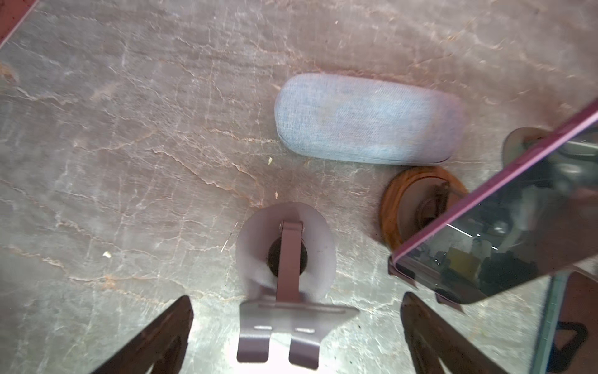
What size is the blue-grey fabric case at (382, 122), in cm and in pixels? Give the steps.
Actual size ≈ 16.0 cm
Edge pixels: (274, 110), (462, 132)
Apparent size = √((462 - 274)² + (132 - 110)²) = 189 px
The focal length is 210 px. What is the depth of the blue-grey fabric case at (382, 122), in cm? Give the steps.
Distance from the camera = focal length × actual size / apparent size = 210 × 16.0 / 189 = 17.8 cm
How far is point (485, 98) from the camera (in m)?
0.222
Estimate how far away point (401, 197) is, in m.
0.186
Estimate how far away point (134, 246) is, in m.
0.165
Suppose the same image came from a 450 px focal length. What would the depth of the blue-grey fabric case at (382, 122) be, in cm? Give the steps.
Distance from the camera = focal length × actual size / apparent size = 450 × 16.0 / 189 = 38.1 cm
